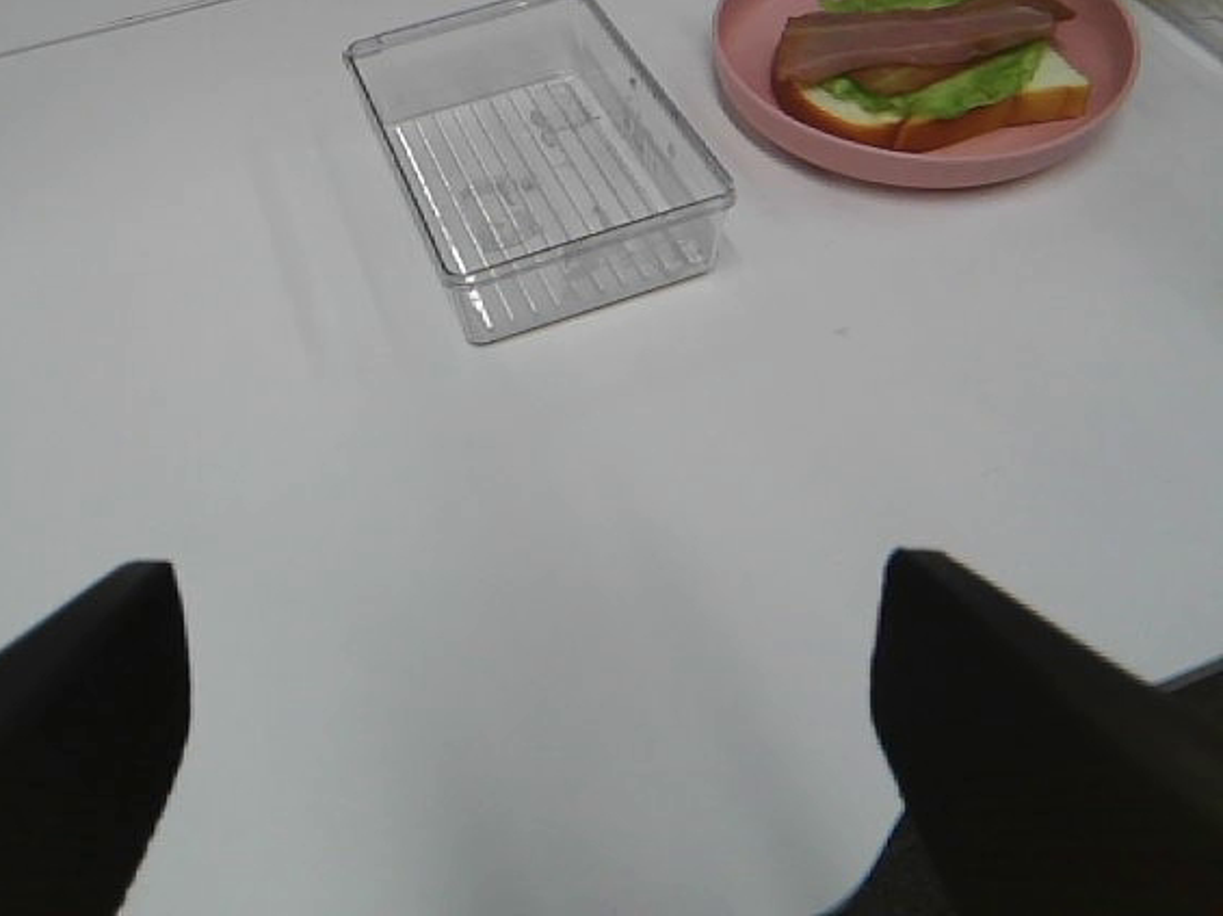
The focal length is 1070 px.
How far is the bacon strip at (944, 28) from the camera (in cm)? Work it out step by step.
Physical span ≈ 15.0 cm
Endpoints: (777, 54), (1070, 10)
Span in pixels = sqrt((1070 - 777)^2 + (54 - 10)^2) = 296 px
Depth = focal length * physical span / span in pixels = 1070 * 15.0 / 296 = 54.2 cm
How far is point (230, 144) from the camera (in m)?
0.585
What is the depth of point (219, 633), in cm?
39.4
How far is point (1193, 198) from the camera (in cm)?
50.3
